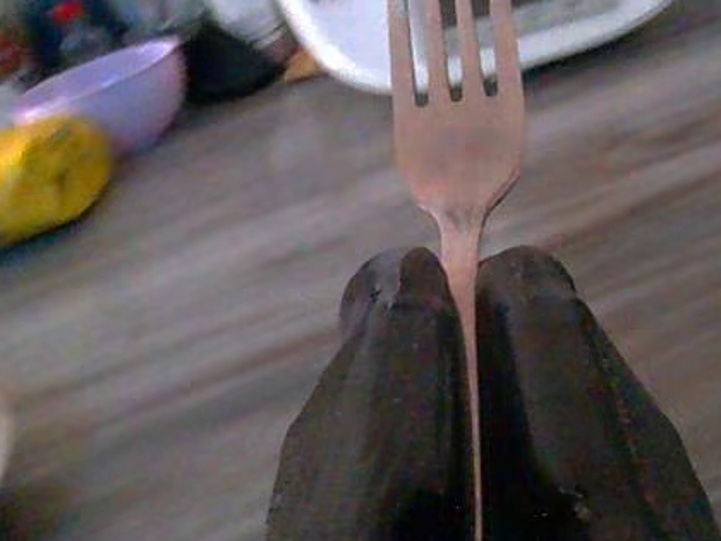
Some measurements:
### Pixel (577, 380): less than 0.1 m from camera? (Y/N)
Y.

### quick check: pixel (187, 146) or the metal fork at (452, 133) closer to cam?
The metal fork at (452, 133).

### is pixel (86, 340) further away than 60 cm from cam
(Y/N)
N.

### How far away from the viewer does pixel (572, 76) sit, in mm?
Roughly 416 mm.

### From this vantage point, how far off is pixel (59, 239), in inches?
Roughly 17.9 in.

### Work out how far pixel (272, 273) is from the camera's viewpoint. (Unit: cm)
Roughly 33.0 cm.

